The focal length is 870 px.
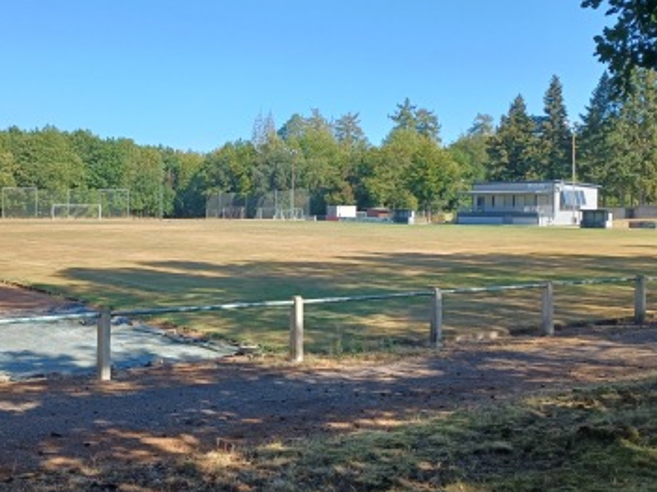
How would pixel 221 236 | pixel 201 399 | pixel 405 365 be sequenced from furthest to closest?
pixel 221 236 → pixel 405 365 → pixel 201 399

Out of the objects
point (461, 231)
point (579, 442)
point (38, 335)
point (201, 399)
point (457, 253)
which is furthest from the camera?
point (461, 231)

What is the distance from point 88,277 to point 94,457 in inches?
743

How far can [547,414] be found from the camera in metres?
8.59

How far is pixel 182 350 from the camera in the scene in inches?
518

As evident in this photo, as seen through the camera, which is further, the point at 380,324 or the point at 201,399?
the point at 380,324

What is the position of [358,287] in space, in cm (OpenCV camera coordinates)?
(75, 105, 2261)

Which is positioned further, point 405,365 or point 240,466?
point 405,365

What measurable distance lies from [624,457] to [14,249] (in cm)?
3665

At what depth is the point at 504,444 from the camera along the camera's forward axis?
7424mm

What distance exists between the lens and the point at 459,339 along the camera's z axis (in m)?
14.4

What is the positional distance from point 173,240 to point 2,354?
36844 mm

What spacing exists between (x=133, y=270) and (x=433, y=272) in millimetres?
9588

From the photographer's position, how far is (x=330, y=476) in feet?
21.5

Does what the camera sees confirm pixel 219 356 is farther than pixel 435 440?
Yes

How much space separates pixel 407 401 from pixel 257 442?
2340mm

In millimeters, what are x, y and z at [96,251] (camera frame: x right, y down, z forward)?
(-10373, 259, 38284)

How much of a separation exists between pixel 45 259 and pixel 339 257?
1162cm

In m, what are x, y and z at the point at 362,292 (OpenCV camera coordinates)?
(0.79, 1.12, 21.18)

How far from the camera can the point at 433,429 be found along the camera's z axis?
7978mm

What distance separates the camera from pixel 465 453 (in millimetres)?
7157

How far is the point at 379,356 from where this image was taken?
12.5 metres

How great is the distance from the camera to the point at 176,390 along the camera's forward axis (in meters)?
9.99
